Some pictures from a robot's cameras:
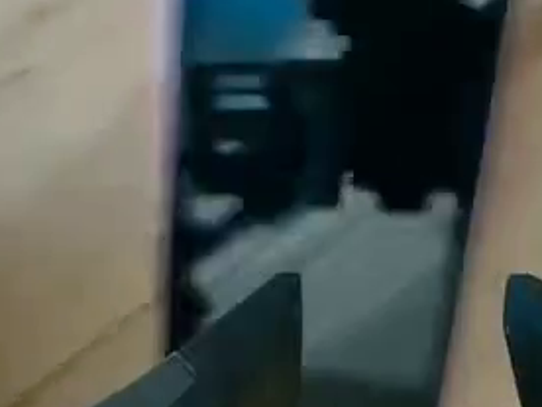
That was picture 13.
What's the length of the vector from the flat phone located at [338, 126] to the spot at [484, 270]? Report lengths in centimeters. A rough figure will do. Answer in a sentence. A straight line from the flat phone located at [338, 126] to the spot at [484, 270] would be 5 cm long.
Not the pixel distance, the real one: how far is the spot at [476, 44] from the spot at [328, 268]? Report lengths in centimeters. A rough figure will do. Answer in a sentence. Between the spot at [476, 44] and the spot at [328, 268], the distance is 7 cm.
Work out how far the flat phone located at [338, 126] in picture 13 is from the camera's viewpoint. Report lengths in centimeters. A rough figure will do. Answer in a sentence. The camera sees the flat phone located at [338, 126] in picture 13 at a depth of 15 cm.
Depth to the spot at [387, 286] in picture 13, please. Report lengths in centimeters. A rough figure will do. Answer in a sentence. Along the camera's viewing axis, the spot at [387, 286] in picture 13 is 16 cm out.
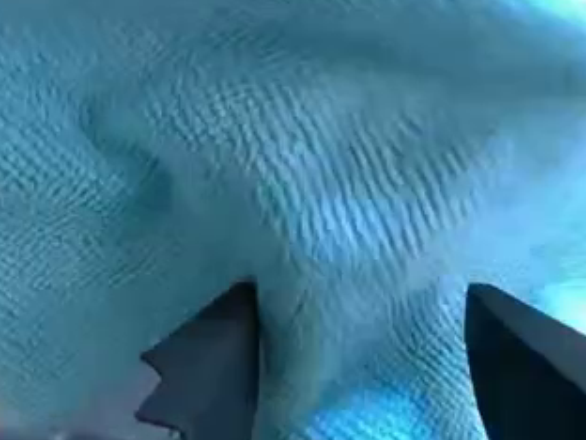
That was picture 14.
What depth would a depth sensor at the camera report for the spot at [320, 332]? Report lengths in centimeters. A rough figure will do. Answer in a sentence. The camera depth at the spot at [320, 332] is 10 cm.
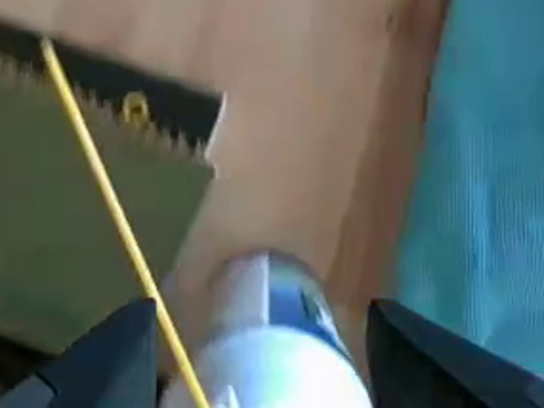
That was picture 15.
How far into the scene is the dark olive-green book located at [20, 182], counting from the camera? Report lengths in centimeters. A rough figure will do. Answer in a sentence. The distance between the camera and the dark olive-green book located at [20, 182] comes out to 31 cm.
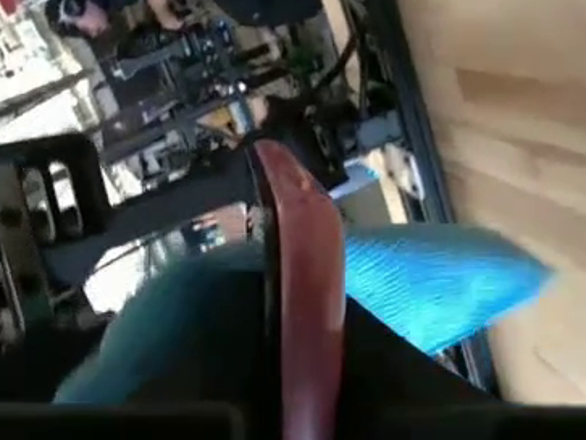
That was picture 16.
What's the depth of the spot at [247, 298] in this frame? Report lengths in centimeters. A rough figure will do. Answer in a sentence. In this image, the depth of the spot at [247, 298] is roughly 9 cm.
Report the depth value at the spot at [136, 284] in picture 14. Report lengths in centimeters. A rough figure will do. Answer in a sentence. Seen from the camera, the spot at [136, 284] in picture 14 lies at a depth of 12 cm.
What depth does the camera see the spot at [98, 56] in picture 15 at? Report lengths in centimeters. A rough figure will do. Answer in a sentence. The spot at [98, 56] in picture 15 has a depth from the camera of 32 cm.
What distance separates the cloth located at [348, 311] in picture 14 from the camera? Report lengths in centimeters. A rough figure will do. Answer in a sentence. Looking through the camera, the cloth located at [348, 311] in picture 14 is about 10 cm away.
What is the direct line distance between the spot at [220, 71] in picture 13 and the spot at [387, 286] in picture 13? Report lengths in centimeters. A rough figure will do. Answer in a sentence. The segment joining the spot at [220, 71] in picture 13 and the spot at [387, 286] in picture 13 has a length of 7 cm.
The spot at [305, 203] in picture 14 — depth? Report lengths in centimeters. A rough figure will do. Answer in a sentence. The spot at [305, 203] in picture 14 lies at roughly 10 cm from the camera.
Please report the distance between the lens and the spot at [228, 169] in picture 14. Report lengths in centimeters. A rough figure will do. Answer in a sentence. The distance between the camera and the spot at [228, 169] in picture 14 comes out to 10 cm.
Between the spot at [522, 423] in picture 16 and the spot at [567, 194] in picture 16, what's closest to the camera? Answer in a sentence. Of the spot at [567, 194] in picture 16 and the spot at [522, 423] in picture 16, the one nearer the lens is the spot at [522, 423] in picture 16.
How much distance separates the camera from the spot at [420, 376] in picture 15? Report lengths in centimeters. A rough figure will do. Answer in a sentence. The estimated depth of the spot at [420, 376] in picture 15 from the camera is 8 cm.
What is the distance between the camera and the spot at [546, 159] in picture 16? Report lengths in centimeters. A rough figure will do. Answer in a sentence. The spot at [546, 159] in picture 16 lies at roughly 37 cm from the camera.
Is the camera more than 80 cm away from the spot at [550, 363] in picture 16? no
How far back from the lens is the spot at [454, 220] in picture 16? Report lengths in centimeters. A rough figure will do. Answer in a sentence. Along the camera's viewing axis, the spot at [454, 220] in picture 16 is 54 cm out.
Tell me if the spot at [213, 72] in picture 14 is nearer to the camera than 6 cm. no
